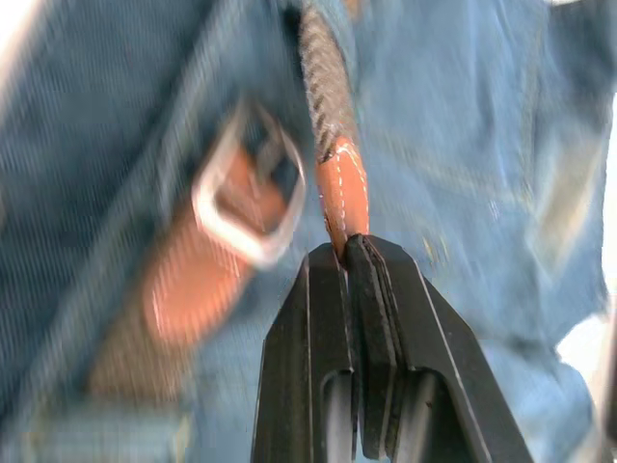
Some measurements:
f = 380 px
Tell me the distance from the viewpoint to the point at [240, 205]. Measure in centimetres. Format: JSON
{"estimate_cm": 11.3}

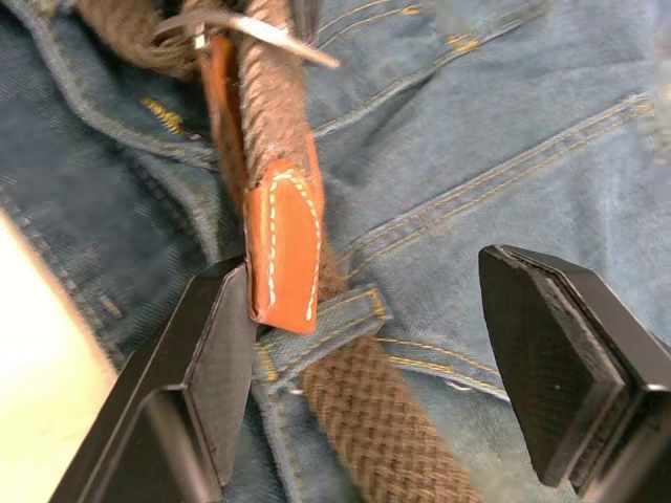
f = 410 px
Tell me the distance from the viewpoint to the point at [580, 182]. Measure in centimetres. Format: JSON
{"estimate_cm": 19.1}

